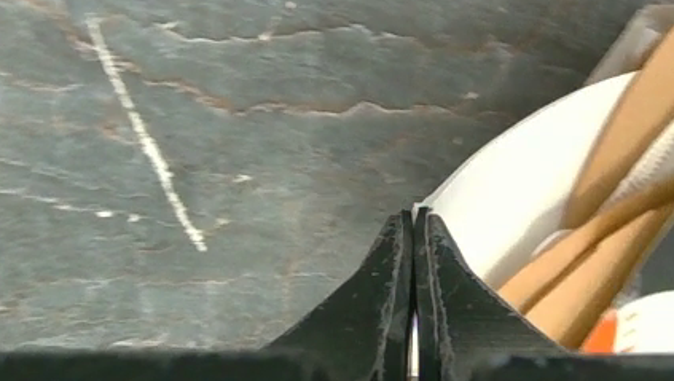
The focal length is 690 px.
Estimate the camera's range to the point at <45, 80>.
6.4 inches
3 inches — is the point at <601, 290> closer than that to the camera? Reply YES or NO.
NO
What's the distance from my viewpoint to the point at <359, 133>?
7.6 inches
For the log: distance between the point at <402, 51> and the point at <238, 300>?
3.4 inches
